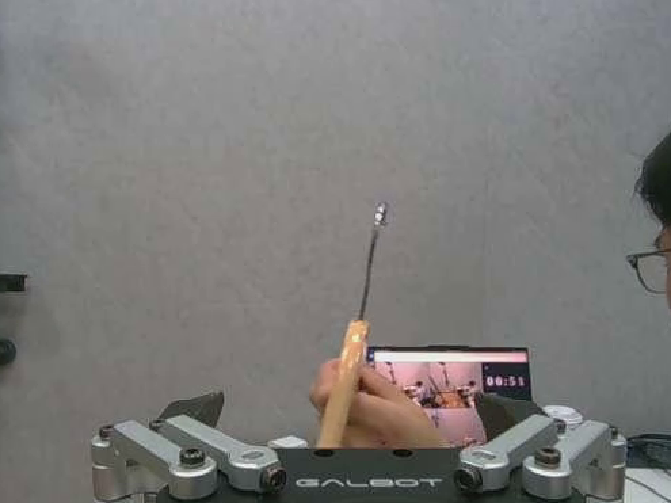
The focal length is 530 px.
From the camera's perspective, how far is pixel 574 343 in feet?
4.137

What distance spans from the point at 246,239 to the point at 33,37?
0.672 m

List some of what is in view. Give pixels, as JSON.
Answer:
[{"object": "pale wooden hanger", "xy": [340, 385]}]

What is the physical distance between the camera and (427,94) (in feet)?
4.140

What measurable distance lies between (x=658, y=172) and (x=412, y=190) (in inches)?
31.45

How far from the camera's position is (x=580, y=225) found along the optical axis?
4.165 feet

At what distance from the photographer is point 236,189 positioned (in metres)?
1.233

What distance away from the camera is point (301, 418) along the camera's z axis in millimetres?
1220

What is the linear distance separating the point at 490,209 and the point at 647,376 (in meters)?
0.555

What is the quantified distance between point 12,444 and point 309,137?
990 millimetres

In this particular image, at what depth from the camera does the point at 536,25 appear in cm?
128.0

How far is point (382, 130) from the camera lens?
1.254m

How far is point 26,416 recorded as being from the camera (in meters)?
1.188

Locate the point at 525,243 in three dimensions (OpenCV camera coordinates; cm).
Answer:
(44.7, -1.8, 126.2)

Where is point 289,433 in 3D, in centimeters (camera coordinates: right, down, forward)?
(-10.7, 42.4, 121.5)
